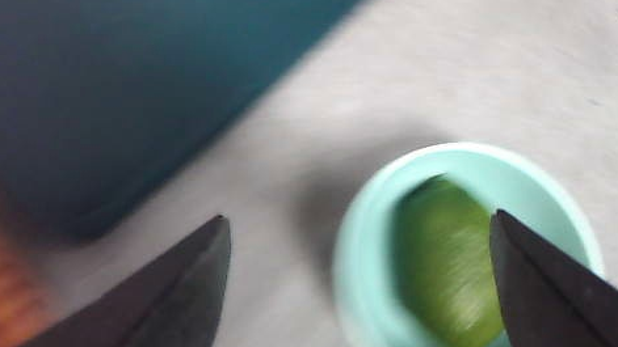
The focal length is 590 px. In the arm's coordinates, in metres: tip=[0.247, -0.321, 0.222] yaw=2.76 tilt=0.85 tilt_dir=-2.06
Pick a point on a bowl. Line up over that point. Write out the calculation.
Bowl: at (386, 335)
Where the gripper would land: (320, 331)
Offset right in the image ~ 0.033 m
Offset up in the image ~ -0.003 m
Image right, in the arm's axes = (cos(yaw), sin(yaw)) = (cos(2.76), sin(2.76)) = (-0.928, 0.372)
Image up, in the arm's axes = (-sin(yaw), cos(yaw)) = (-0.372, -0.928)
Move = offset right * image right + offset up * image up = 0.033 * (-0.928, 0.372) + (-0.003) * (-0.372, -0.928) = (-0.030, 0.015) m
New position = tip + move = (0.247, -0.321) + (-0.030, 0.015) = (0.217, -0.306) m
Length of the move = sqrt((-0.030)**2 + 0.015**2) = 0.034 m
Lined up already (within 0.02 m)? 0.034 >= 0.02, so no
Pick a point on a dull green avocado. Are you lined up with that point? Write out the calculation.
Dull green avocado: at (441, 227)
Where the gripper would land: (320, 331)
Offset right in the image ~ 0.054 m
Offset up in the image ~ 0.041 m
Image right, in the arm's axes = (cos(yaw), sin(yaw)) = (cos(2.76), sin(2.76)) = (-0.928, 0.372)
Image up, in the arm's axes = (-sin(yaw), cos(yaw)) = (-0.372, -0.928)
Move = offset right * image right + offset up * image up = 0.054 * (-0.928, 0.372) + 0.041 * (-0.372, -0.928) = (-0.065, -0.018) m
New position = tip + move = (0.247, -0.321) + (-0.065, -0.018) = (0.182, -0.339) m
Length of the move = sqrt((-0.065)**2 + (-0.018)**2) = 0.067 m
Lined up (within 0.02 m)? 0.067 >= 0.02, so no
